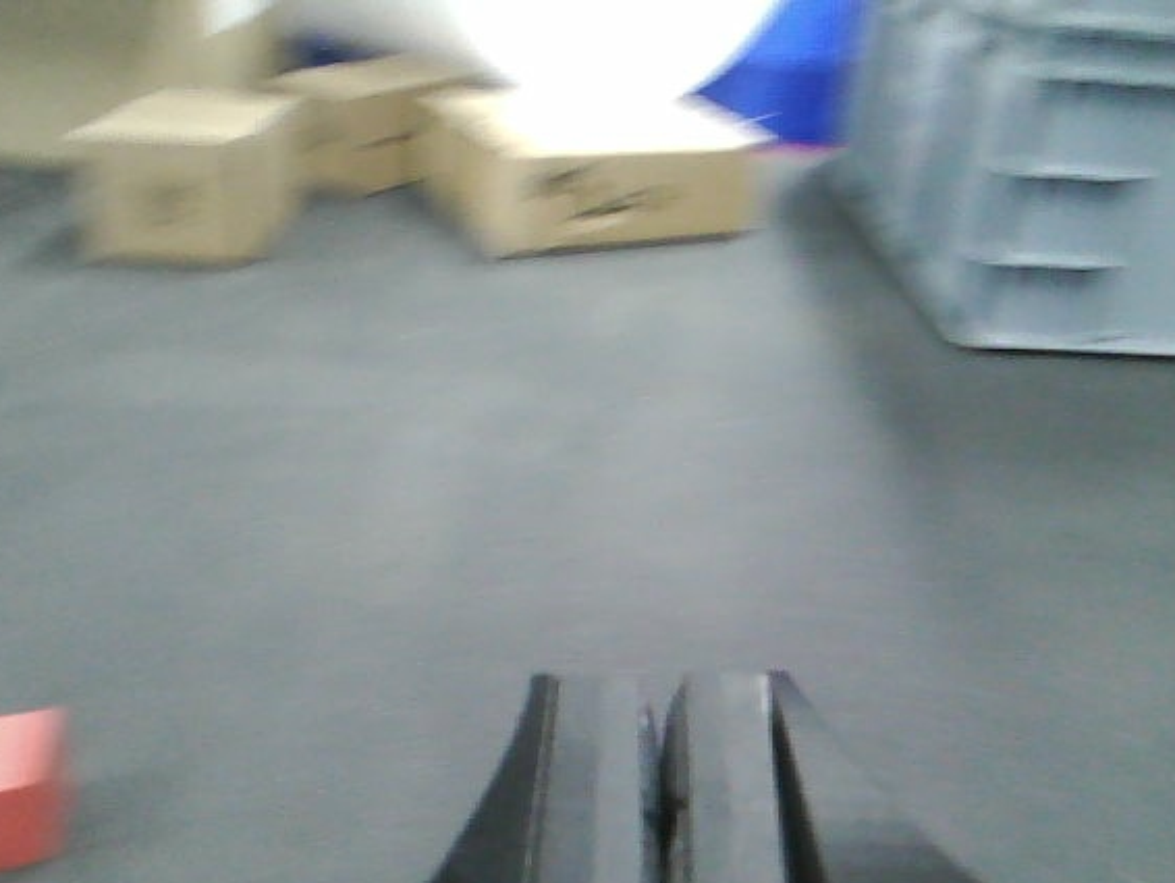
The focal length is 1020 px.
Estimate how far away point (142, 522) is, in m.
0.50
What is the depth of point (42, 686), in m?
0.40
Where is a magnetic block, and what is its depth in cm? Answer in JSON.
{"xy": [21, 784], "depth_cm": 31.5}
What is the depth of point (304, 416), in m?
0.60
